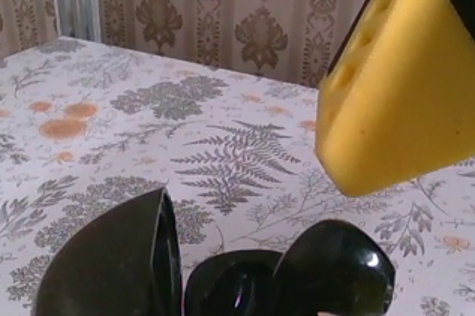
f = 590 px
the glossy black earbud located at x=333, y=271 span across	18 mm.
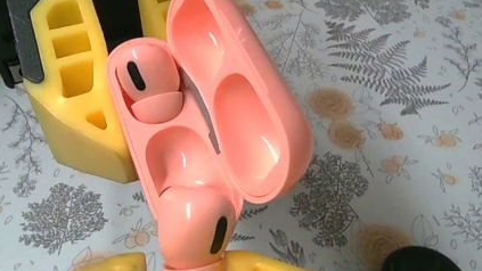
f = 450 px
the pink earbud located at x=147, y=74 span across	14 mm.
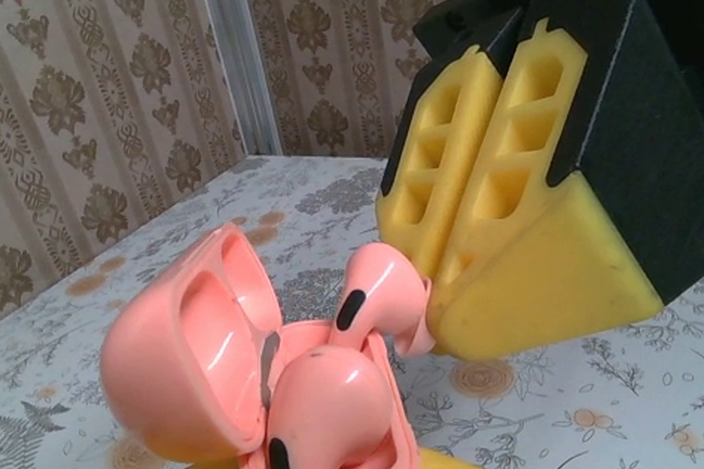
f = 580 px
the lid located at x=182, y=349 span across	22 mm.
